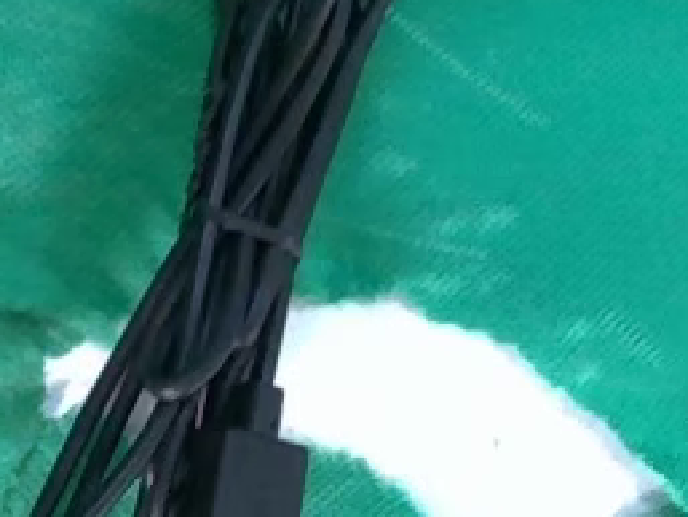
Input: i need the depth for pixel column 550, row 362
(in inches)
Output: 7.5 inches
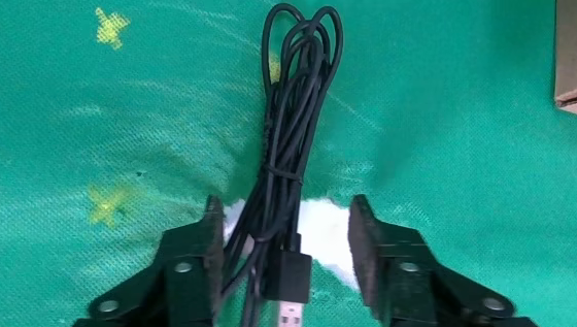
Input: i need the depth for pixel column 474, row 188
(in inches)
Output: 8.0 inches
